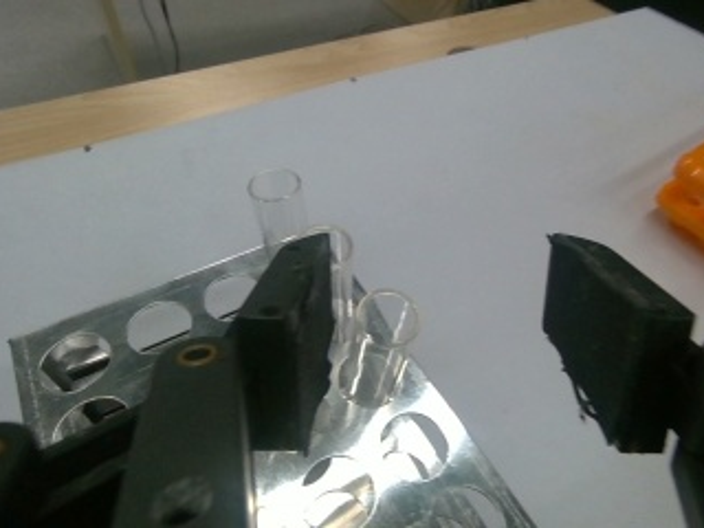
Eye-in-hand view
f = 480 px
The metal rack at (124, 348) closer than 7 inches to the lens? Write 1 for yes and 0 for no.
1

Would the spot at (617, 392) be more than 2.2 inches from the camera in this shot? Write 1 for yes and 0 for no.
1

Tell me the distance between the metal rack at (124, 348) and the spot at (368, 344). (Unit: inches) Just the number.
3

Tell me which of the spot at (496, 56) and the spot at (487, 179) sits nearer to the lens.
spot at (487, 179)

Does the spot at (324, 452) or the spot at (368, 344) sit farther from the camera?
spot at (368, 344)

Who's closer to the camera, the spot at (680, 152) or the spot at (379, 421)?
spot at (379, 421)

